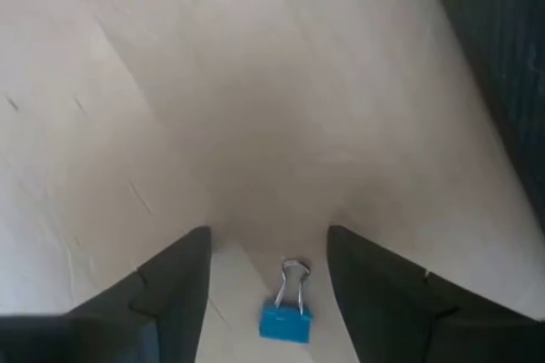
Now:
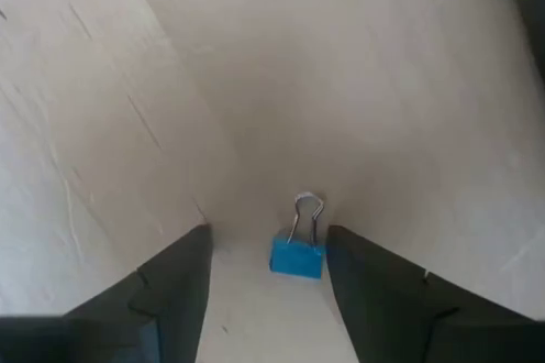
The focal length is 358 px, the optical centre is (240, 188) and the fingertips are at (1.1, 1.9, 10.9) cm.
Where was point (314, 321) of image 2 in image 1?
out of view
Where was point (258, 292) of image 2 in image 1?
[248, 355]
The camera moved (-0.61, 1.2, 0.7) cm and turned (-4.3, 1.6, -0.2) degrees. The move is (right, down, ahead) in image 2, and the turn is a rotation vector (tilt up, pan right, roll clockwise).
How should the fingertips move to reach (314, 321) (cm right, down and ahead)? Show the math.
In image 1: out of view, so can't triangulate
Estimated depth ≈ 11.0 cm
Right of the camera = (x − centre x) × depth / focal length = (314 − 240) × 11.0 / 358 = 2.3 cm
Down from the camera = (y − centre y) × depth / focal length = (321 − 188) × 11.0 / 358 = 4.1 cm
Offset = (right, down, depth) − fingertips = (2.3, 4.1, 11.0) − (1.1, 1.9, 10.9) = (1.2, 2.2, 0.1) cm
Between the fingers? no
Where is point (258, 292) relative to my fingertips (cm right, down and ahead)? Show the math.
In image 1: (248, 355)
Lens distortion: small
With the camera's turn undone = (248, 355) rotated by (4.3, -1.6, 0.2) degrees = (237, 323)
Parallax in y = 323 − 292 = 31 px
Pixels from centre = 323 − 188 = 135 px
Depth = (focal length × move down − pixels from centre × move ahead) / parallax = (358 × 1.2 − 135 × 0.7) / 31 = (429.6 − 94.5) / 31 = 335.1 / 31 = 10.8 cm
Right of the camera = (x − centre x) × depth / focal length = (258 − 240) × 10.8 / 358 = 0.5 cm
Down from the camera = (y − centre y) × depth / focal length = (292 − 188) × 10.8 / 358 = 3.1 cm
Offset = (right, down, depth) − fingertips = (0.5, 3.1, 10.8) − (1.1, 1.9, 10.9) = (-0.6, 1.2, -0.1) cm
Between the fingers? maybe
